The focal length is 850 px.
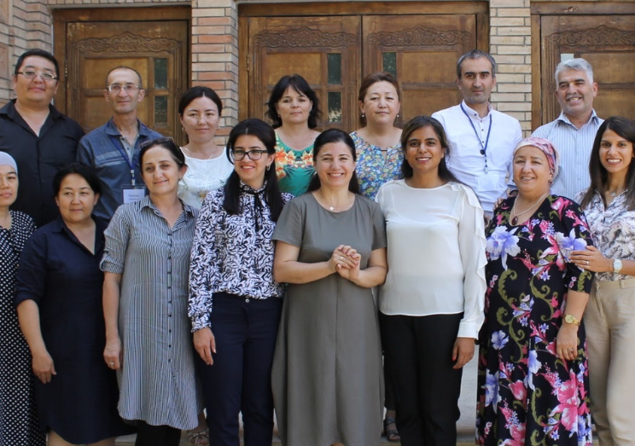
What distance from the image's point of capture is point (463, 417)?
16.6 feet

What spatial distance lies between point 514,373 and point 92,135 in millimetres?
2548

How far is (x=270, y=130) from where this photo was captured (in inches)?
159

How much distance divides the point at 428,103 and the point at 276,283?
3685 mm

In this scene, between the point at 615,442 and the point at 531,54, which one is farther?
the point at 531,54

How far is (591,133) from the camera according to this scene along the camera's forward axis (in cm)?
460

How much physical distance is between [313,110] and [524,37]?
123 inches

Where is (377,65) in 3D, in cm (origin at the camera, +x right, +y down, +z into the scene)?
(52, -136, 728)

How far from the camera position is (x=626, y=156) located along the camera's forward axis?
3.85m

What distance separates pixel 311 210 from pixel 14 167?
1431 mm

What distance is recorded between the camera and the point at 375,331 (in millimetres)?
3953

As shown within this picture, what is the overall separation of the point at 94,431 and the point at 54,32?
4.70 metres

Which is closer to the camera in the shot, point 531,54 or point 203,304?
point 203,304

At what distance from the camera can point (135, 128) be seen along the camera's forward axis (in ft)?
15.8

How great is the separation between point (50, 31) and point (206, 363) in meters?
4.78

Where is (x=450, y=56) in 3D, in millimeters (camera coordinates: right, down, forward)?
(1142, -1435, 7231)

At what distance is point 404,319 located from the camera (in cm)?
392

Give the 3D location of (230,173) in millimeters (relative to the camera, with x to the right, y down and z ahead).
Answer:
(-416, -241, 4189)

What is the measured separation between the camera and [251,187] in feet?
13.3

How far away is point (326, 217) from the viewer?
3958 millimetres

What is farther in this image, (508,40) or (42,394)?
(508,40)
